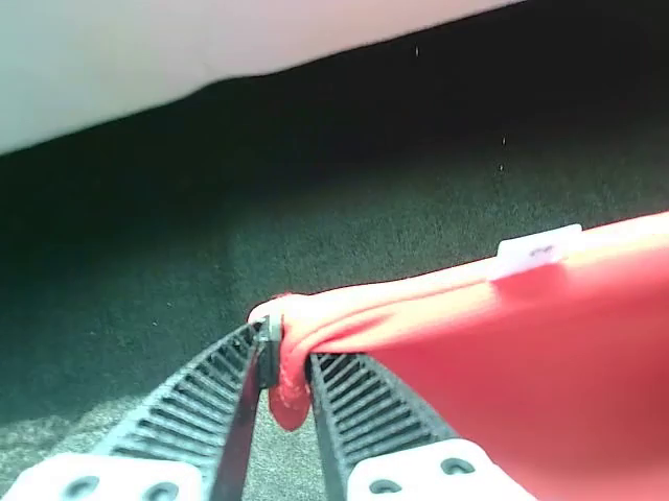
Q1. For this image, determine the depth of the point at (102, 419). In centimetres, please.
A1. 27.1 centimetres

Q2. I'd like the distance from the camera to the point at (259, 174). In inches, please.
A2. 11.7 inches

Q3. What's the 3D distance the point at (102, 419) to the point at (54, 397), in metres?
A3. 0.037 metres

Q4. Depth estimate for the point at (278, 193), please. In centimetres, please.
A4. 29.0 centimetres

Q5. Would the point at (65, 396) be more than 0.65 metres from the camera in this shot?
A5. no

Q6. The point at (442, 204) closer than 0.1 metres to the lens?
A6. no

